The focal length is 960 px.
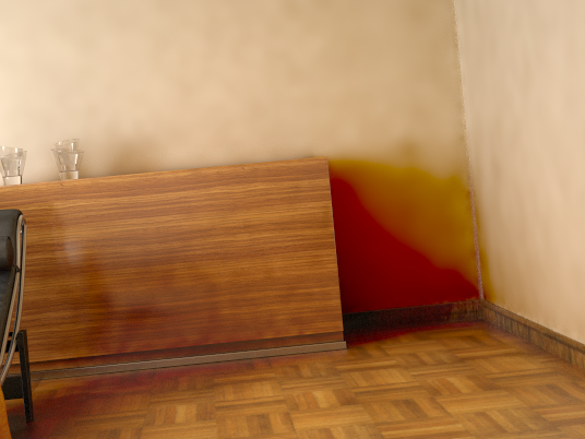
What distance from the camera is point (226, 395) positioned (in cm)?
382

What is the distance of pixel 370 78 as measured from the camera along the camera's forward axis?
16.2 ft

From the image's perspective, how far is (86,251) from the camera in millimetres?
4406

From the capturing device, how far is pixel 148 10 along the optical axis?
4.81 m

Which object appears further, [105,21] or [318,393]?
[105,21]

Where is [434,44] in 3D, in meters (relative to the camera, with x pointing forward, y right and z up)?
(4.96, 0.73, 0.90)

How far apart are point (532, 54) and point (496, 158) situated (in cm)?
74

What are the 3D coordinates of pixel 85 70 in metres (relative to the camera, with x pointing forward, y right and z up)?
(4.79, -1.05, 0.75)

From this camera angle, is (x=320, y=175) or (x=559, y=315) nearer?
(x=559, y=315)

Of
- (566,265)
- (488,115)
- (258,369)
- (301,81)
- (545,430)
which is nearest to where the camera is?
(545,430)

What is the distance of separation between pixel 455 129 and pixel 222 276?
1468mm

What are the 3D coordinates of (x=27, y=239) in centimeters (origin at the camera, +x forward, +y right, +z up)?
(437, -121, -9)

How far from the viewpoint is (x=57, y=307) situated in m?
4.40

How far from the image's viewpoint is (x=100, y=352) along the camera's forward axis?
4.43 m

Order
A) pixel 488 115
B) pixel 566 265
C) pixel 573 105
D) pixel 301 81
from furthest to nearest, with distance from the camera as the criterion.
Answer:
pixel 301 81 → pixel 488 115 → pixel 566 265 → pixel 573 105

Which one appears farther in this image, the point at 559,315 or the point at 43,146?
the point at 43,146

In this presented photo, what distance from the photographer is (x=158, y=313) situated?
4.45 metres

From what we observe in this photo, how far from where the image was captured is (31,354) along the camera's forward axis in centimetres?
440

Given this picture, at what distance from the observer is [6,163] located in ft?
14.6

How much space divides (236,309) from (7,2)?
6.32 ft

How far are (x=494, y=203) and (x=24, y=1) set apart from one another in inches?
99.7

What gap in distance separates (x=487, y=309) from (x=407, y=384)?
134cm

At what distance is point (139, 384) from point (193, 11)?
6.21ft
